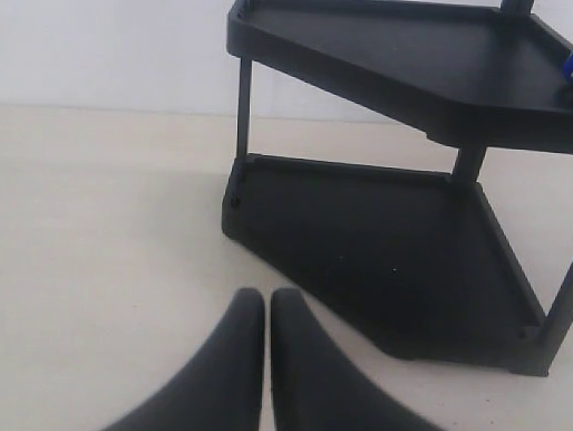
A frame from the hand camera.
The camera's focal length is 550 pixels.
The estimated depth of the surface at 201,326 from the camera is 38.1 cm.
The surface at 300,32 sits 36.3 cm from the camera.
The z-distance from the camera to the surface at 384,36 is 37.8 cm.
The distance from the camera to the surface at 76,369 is 34.4 cm.
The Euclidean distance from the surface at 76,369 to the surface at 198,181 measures 24.0 cm.
